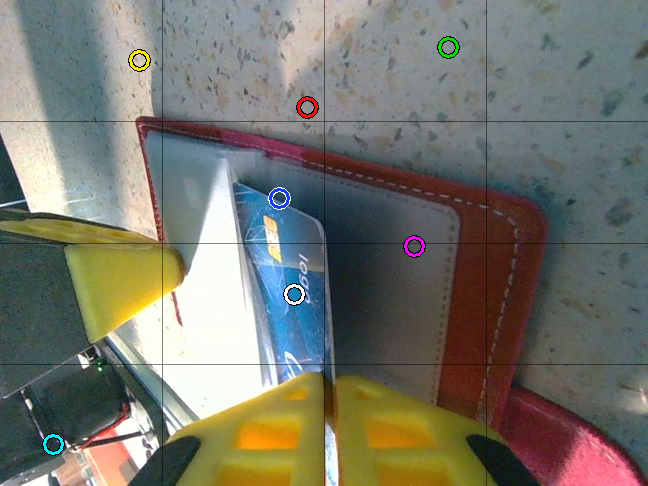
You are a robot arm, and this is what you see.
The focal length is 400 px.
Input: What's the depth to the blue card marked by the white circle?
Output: 106 mm
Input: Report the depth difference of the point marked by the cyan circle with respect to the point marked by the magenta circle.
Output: 271 mm
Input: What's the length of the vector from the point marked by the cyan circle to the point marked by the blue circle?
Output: 387 mm
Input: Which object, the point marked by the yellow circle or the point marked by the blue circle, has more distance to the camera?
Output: the point marked by the yellow circle
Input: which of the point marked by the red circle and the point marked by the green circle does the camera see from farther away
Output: the point marked by the red circle
